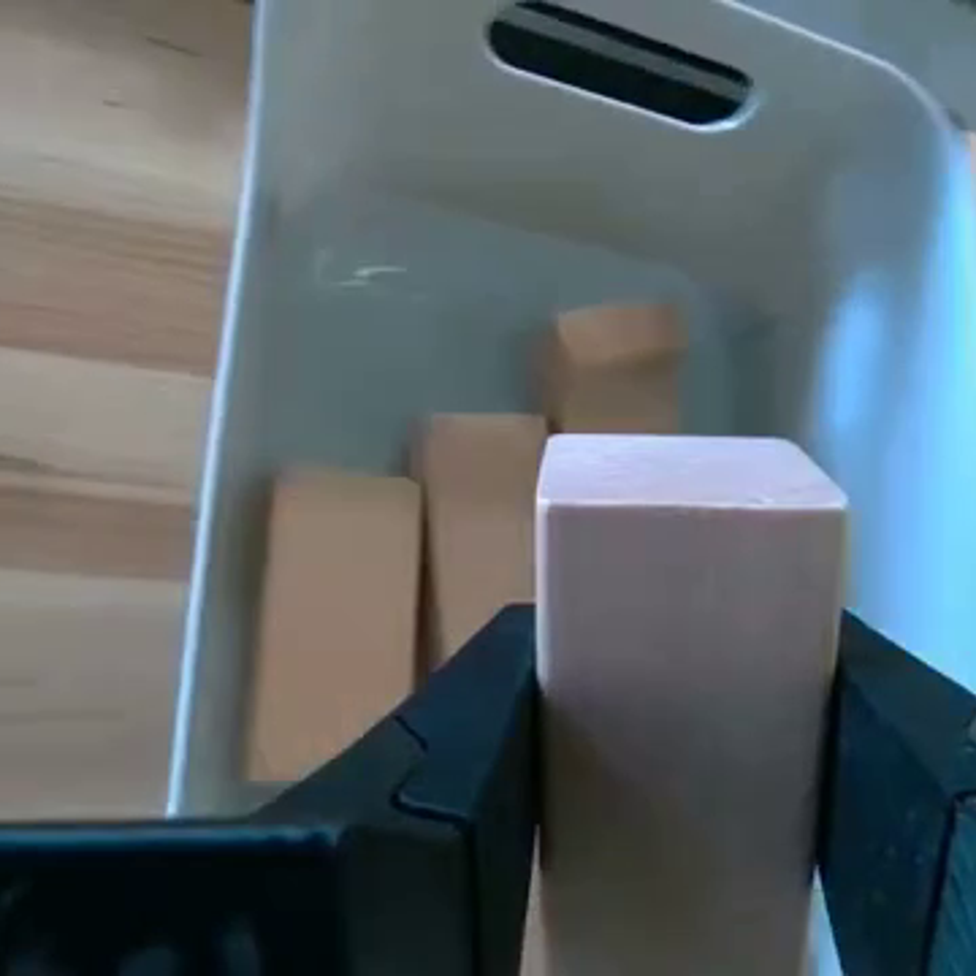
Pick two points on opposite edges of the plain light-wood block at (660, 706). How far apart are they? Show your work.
Real size ~ 2.7 cm
Endpoints: (543, 706), (825, 706)
Size in pixels = 825 - 543 = 282 px
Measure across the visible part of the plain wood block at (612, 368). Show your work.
Real size ~ 3.4 cm
Endpoints: (540, 368), (679, 368)
Size in pixels = 679 - 540 = 139 px
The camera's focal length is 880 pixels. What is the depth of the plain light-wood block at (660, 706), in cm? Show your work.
Distance from the camera = focal length * real size / size in pixels = 880 * 2.7 / 282 = 8.4 cm
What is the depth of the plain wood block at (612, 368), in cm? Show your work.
Distance from the camera = focal length * real size / size in pixels = 880 * 3.4 / 139 = 21.5 cm
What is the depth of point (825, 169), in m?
0.206
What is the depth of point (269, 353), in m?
0.198
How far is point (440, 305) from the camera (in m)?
0.219
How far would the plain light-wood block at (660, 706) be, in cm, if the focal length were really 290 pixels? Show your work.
Distance from the camera = focal length * real size / size in pixels = 290 * 2.7 / 282 = 2.8 cm
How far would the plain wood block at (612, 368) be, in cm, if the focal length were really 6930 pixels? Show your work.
Distance from the camera = focal length * real size / size in pixels = 6930 * 3.4 / 139 = 169.5 cm
